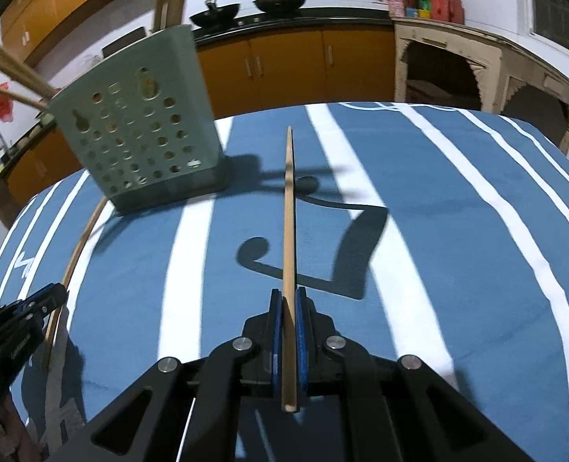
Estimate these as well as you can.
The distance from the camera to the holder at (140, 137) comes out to 15.8 centimetres.
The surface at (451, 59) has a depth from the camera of 91.9 centimetres.
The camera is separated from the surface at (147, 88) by 12.9 centimetres.
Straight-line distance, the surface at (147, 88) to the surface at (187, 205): 10.7 centimetres.
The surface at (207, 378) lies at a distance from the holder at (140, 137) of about 17.9 centimetres.
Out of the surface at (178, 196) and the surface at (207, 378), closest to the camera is the surface at (207, 378).
